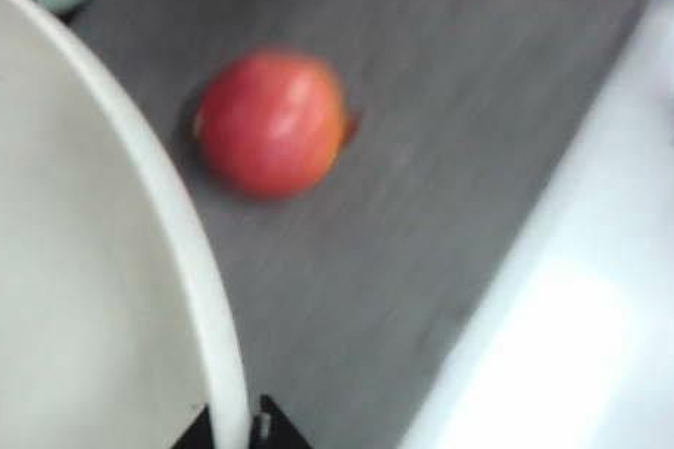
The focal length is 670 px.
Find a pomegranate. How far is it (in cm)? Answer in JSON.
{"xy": [271, 121], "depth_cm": 34.5}
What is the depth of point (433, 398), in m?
0.39
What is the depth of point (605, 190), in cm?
40.3
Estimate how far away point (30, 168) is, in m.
0.16
